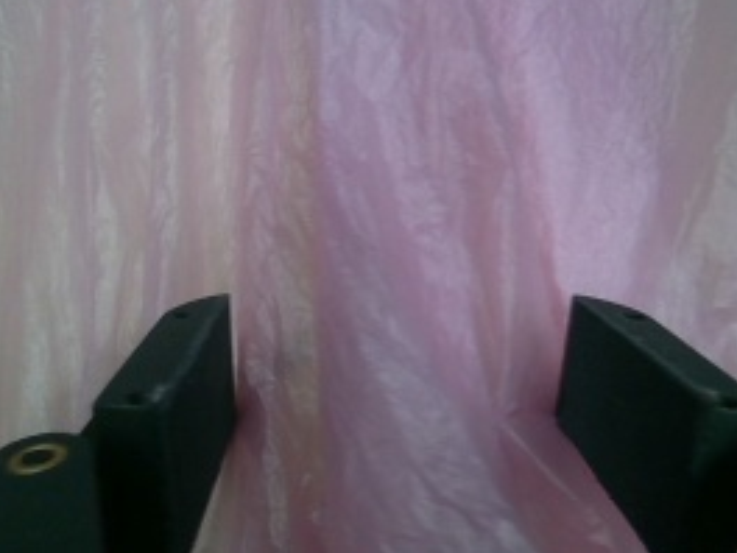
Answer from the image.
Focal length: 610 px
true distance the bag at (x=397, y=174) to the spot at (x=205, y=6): 6.0 cm
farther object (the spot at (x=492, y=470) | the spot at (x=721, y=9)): The spot at (x=721, y=9)
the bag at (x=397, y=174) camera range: 10.9 cm
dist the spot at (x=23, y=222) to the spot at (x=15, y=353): 2.4 cm
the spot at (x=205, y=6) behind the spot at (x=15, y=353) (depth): 3.3 cm
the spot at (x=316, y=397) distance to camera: 9.5 cm
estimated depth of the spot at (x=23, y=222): 10.4 cm
